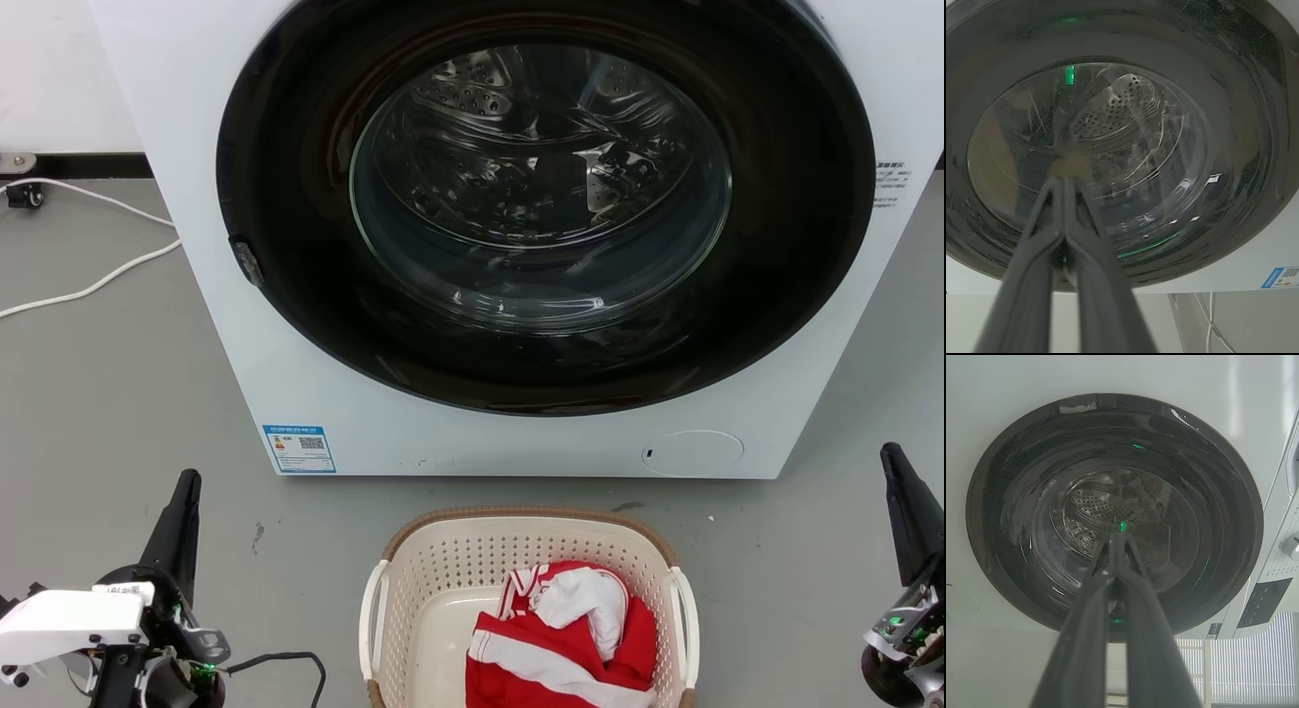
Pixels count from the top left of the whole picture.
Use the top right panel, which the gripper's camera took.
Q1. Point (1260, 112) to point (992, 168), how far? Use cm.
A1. Roughly 31.4 centimetres.

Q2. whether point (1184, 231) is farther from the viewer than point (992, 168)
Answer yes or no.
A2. Yes.

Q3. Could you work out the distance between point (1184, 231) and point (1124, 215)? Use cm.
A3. Roughly 9.1 centimetres.

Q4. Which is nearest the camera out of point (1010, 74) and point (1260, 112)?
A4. Point (1010, 74).

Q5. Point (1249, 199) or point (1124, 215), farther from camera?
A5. Point (1124, 215).

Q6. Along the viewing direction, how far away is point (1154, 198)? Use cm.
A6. Roughly 51.3 centimetres.

